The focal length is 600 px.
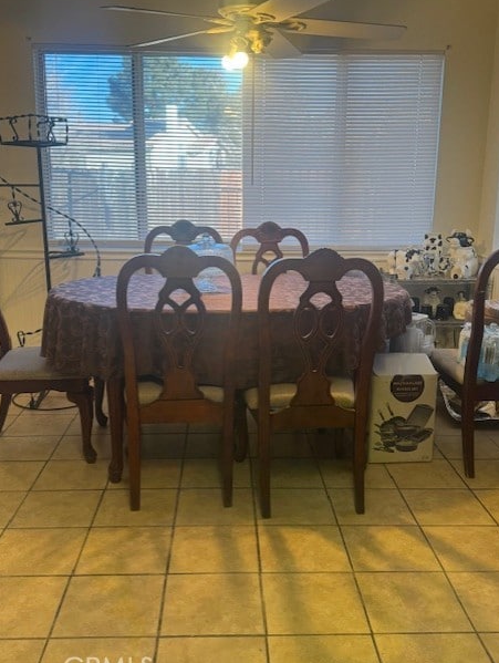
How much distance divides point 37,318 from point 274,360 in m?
2.31

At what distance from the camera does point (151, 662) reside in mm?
1669

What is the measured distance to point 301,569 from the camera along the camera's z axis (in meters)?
2.06

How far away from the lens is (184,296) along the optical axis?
2737 mm

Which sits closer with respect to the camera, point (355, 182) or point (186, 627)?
point (186, 627)

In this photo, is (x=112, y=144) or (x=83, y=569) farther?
(x=112, y=144)

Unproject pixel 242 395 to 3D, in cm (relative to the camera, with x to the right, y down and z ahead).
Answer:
(-3, 28, 264)

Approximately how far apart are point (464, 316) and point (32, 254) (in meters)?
2.83

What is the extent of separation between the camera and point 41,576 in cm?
202

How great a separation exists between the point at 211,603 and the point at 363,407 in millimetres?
930

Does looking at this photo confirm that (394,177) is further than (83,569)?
Yes

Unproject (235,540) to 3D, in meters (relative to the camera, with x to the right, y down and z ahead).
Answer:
(-0.05, 0.77, 2.23)

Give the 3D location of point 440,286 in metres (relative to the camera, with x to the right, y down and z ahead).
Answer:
(1.24, -0.29, 3.91)

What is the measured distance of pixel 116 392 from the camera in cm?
250

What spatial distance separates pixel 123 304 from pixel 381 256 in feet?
7.94

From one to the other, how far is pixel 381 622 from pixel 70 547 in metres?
1.11

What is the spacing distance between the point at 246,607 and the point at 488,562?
34.3 inches

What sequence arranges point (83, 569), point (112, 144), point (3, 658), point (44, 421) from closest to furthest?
point (3, 658)
point (83, 569)
point (44, 421)
point (112, 144)

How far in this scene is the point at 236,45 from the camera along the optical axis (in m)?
2.62

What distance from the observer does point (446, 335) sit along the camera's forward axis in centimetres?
390

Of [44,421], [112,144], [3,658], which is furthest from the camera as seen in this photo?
[112,144]

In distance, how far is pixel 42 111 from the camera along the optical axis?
390cm

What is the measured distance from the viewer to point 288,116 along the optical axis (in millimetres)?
3988
